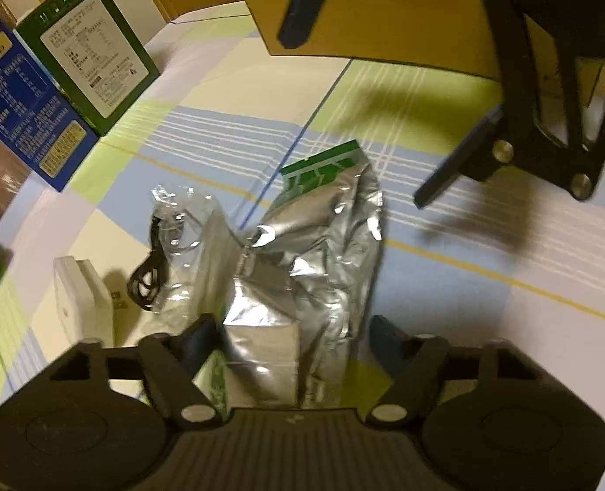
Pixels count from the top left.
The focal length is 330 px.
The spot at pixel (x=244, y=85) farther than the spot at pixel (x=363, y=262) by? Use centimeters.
15.3 centimeters.
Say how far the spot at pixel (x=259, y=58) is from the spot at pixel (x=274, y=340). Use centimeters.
32.2 centimeters.
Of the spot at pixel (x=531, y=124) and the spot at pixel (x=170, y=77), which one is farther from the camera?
The spot at pixel (x=170, y=77).
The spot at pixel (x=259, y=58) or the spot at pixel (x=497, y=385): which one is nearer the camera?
The spot at pixel (x=497, y=385).
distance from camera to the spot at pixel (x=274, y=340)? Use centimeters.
13.0 centimeters.
